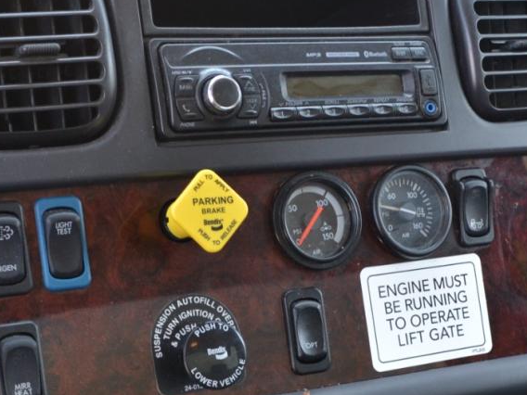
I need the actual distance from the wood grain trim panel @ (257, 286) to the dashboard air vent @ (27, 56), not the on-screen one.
About 8in apart.
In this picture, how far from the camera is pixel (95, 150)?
Maybe 36in.
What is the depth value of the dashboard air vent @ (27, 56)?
About 36in.
